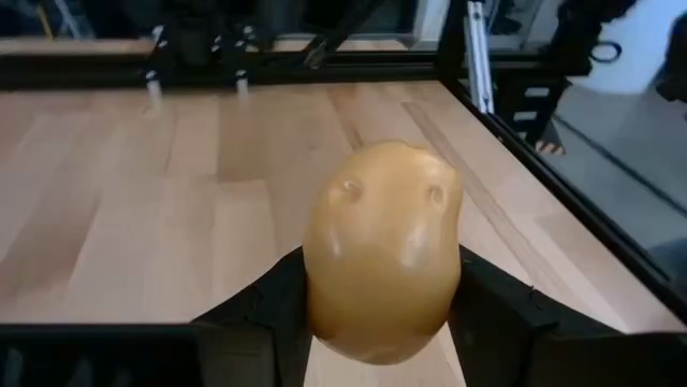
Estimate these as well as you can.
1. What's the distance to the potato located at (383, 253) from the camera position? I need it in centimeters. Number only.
7
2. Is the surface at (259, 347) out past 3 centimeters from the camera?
yes
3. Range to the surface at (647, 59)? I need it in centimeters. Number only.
247
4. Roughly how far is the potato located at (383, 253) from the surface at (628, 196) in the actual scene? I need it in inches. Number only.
84
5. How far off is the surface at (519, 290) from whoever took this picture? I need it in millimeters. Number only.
72
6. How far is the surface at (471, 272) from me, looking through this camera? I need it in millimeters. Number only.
82
